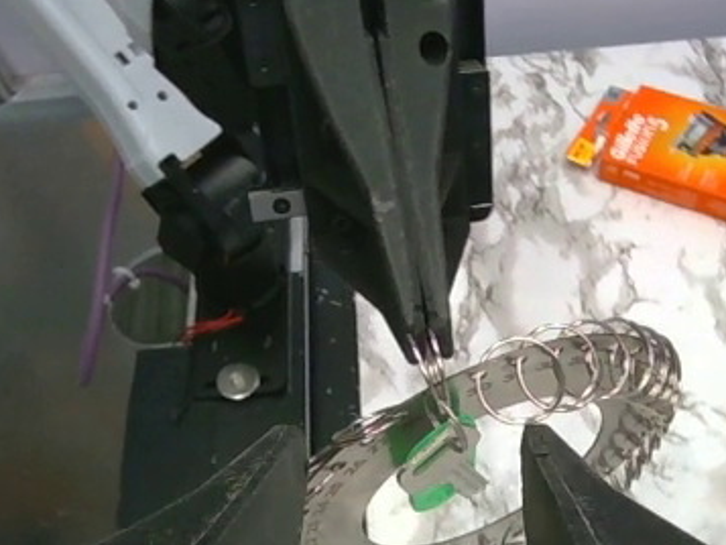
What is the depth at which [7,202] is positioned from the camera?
28.42 inches

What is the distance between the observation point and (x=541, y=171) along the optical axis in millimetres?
677

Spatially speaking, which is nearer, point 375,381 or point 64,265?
point 375,381

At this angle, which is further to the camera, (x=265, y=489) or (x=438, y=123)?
(x=438, y=123)

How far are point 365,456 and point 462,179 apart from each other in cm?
10.0

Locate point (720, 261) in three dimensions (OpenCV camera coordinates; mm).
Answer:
(278, -9, 599)

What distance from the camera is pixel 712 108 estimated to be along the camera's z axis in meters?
0.668

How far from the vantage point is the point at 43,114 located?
2.586ft

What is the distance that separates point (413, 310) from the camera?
0.195 meters

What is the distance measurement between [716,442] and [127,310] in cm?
44.4

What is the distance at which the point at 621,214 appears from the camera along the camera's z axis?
0.639 metres

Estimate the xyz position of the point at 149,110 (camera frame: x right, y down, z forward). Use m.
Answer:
(-0.126, -0.095, 0.498)

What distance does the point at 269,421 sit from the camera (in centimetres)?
55.7

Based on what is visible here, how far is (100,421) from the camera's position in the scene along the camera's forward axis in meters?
0.575

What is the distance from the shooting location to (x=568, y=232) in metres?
0.634

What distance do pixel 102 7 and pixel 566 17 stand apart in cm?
46.5

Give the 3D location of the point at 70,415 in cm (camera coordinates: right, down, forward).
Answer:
(-20.7, 10.2, 58.1)

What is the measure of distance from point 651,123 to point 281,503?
61.9cm

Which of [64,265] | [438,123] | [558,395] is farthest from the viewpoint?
[64,265]

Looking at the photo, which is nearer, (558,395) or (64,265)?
(558,395)

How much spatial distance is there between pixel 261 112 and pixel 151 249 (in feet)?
1.445

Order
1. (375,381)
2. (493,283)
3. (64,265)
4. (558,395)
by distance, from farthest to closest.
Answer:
1. (64,265)
2. (493,283)
3. (375,381)
4. (558,395)

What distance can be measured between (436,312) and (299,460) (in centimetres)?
6.3
